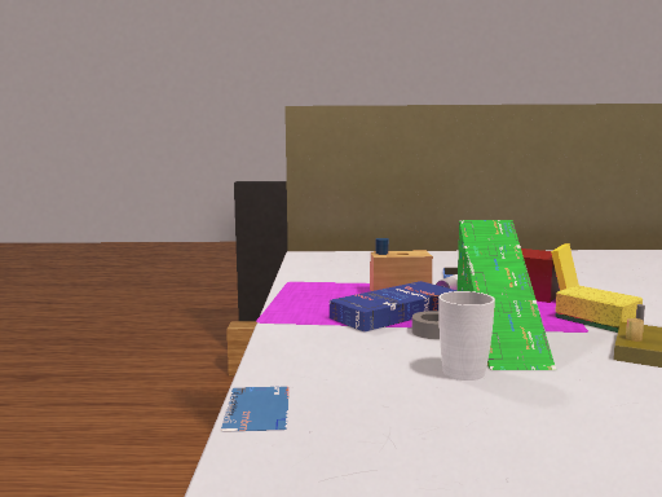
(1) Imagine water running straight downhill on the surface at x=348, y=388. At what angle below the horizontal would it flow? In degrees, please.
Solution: approximately 0°
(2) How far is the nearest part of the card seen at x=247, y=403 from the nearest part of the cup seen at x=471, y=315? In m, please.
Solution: approximately 0.156 metres
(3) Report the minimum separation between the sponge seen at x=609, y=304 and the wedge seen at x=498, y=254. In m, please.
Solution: approximately 0.065 metres
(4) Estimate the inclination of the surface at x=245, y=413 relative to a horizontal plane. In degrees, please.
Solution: approximately 0°
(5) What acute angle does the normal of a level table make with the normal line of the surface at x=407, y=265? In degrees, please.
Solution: approximately 90°
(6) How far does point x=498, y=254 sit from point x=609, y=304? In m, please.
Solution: approximately 0.151 metres
